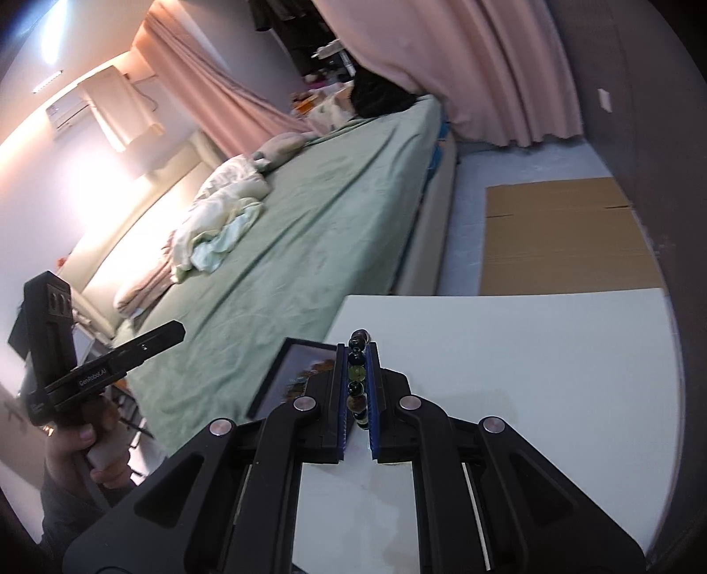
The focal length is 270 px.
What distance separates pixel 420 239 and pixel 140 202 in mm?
2125

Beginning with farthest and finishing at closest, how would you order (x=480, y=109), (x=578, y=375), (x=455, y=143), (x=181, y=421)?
(x=455, y=143), (x=480, y=109), (x=181, y=421), (x=578, y=375)

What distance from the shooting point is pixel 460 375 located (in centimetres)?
25.3

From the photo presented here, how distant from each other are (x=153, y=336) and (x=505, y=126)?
5.449 ft

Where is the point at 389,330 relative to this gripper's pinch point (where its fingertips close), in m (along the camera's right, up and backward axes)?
(0.044, -0.024, -0.211)

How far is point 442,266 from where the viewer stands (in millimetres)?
985

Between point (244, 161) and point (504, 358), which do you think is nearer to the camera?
point (504, 358)

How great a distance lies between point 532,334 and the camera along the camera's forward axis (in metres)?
0.24

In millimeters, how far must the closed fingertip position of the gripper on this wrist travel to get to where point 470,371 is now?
177

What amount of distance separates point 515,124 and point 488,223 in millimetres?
675

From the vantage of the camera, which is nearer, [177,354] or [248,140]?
[177,354]

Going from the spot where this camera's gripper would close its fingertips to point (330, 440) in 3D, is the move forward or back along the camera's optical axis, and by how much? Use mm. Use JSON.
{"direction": "back", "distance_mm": 60}

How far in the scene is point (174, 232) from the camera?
3.914 ft

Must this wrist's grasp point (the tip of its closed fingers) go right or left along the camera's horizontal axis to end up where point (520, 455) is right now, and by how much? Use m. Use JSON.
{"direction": "right", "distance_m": 0.044}

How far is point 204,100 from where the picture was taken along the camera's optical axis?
1619mm

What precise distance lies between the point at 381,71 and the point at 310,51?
0.93 meters

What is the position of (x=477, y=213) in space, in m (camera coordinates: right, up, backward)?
(0.538, 0.307, -1.079)

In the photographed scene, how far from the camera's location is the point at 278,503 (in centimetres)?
4.2

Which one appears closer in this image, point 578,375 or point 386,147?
point 578,375

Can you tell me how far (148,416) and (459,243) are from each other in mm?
1206

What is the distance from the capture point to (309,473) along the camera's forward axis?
0.25 meters

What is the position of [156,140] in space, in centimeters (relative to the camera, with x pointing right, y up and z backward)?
(-175.8, 127.1, -168.2)

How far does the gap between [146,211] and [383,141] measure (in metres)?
1.89

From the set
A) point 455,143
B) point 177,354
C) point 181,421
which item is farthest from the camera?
point 455,143

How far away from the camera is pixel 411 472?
20.8 centimetres

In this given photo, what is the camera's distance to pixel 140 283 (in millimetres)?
1090

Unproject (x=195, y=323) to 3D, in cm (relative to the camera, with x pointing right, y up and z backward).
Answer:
(-43.9, -11.3, -65.6)
